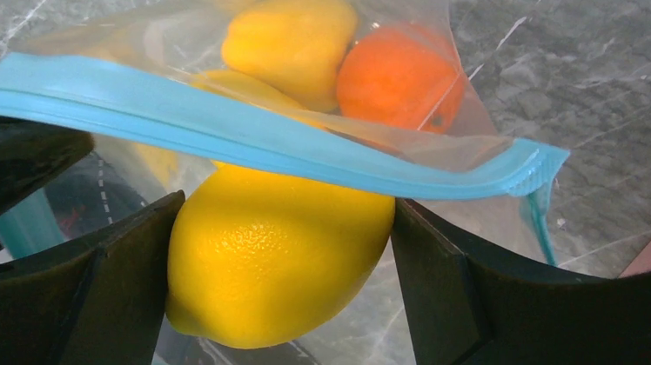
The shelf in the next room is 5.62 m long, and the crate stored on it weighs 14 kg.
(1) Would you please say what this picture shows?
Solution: The picture shows a dark gripper holding a yellow fruit-like object at a clear plastic bag with a blue edge, which has more yellow and orange items inside.
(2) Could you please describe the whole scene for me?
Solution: A dark gripper holds a shiny yellow fruit-like object beside the blue edge of a clear plastic bag. Inside the bag are other yellow items and an orange one. The bag rests on a grey surface with pale, marble-like veins.
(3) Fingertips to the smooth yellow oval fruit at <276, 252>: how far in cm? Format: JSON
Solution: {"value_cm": 4.5}
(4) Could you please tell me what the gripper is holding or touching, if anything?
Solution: The gripper is holding a shiny yellow, rounded object that looks like a fruit.
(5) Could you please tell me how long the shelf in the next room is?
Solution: The shelf in the next room is 5.62 m long.
